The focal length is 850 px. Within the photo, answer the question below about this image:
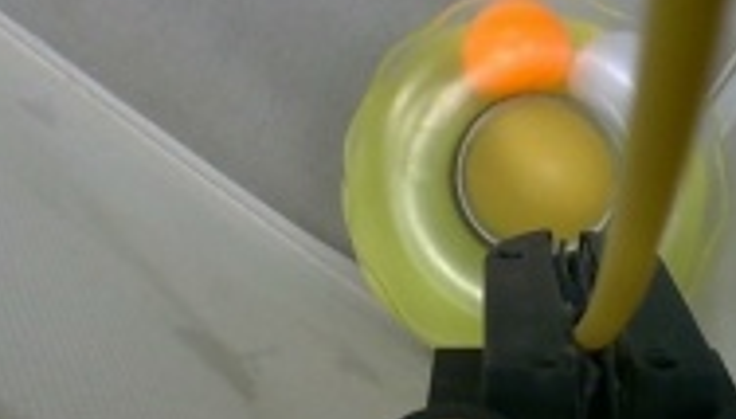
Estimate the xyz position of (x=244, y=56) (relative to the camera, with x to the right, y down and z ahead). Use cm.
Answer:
(-3.5, -4.5, 26.2)

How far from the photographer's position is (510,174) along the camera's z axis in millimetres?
177

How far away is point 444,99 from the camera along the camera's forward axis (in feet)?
0.580

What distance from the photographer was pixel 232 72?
0.864 feet

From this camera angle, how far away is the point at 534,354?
83mm

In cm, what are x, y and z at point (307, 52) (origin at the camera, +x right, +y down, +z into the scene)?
(-1.7, -4.6, 25.9)

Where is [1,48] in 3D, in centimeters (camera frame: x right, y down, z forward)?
(-10.1, -4.5, 25.7)

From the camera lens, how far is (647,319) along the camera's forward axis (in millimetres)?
88

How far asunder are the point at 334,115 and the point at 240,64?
32 mm

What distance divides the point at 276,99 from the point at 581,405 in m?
0.191

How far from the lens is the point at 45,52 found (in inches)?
10.71

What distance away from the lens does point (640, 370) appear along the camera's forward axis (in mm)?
78

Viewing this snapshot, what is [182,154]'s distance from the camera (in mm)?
267

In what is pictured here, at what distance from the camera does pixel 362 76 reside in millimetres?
257
